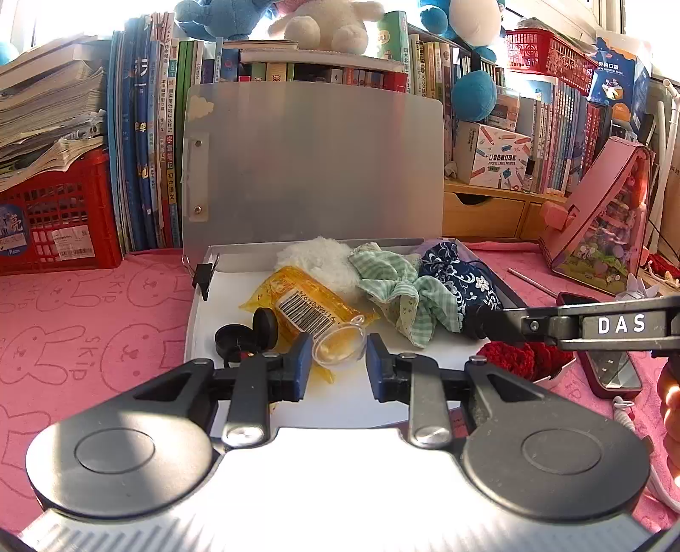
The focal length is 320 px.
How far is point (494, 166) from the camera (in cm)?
44.1
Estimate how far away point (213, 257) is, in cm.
31.8
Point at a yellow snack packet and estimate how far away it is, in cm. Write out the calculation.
Pixel: (303, 305)
Edges: (289, 343), (323, 285)
Span in pixels = sqrt((323 - 289)^2 + (343 - 285)^2) = 67 px
Physical span: about 5.1 cm
Distance from the camera = focal length * physical span / span in pixels = 320 * 5.1 / 67 = 24.4 cm
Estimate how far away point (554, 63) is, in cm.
40.5
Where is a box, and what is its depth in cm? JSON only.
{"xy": [489, 156], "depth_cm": 43.1}
